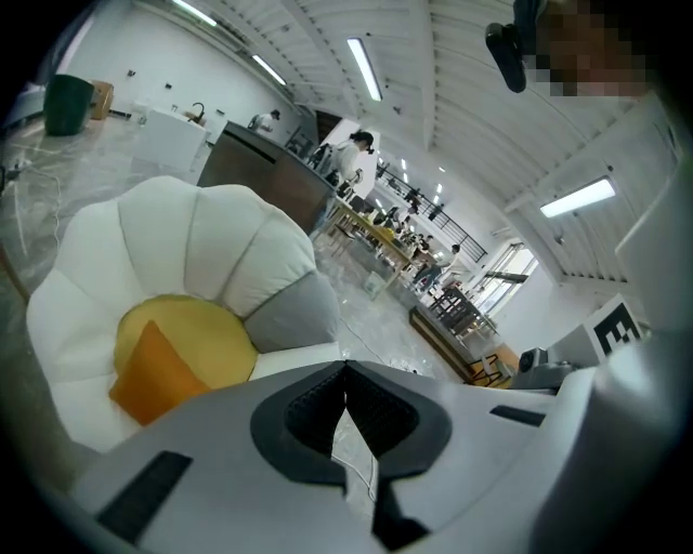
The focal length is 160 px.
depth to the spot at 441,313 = 349.1 cm
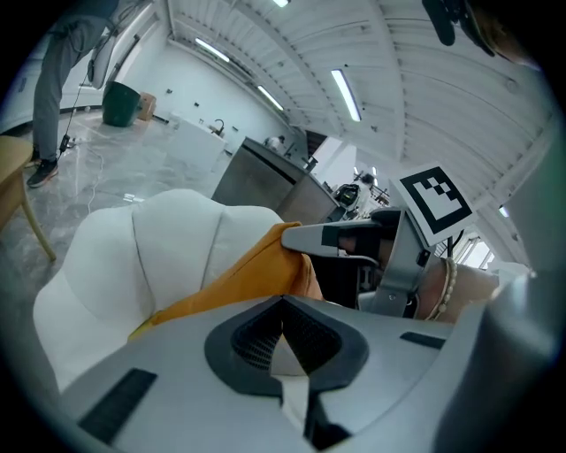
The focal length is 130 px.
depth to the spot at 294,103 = 345.7 cm
